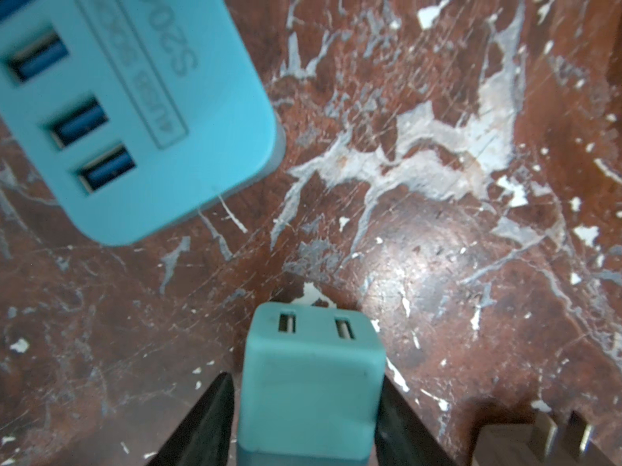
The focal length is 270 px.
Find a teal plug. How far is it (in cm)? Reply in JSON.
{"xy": [315, 352], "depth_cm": 7.3}
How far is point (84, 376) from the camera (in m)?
0.102
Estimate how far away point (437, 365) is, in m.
0.104
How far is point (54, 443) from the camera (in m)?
0.108
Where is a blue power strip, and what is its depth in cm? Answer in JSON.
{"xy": [122, 88], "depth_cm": 5.2}
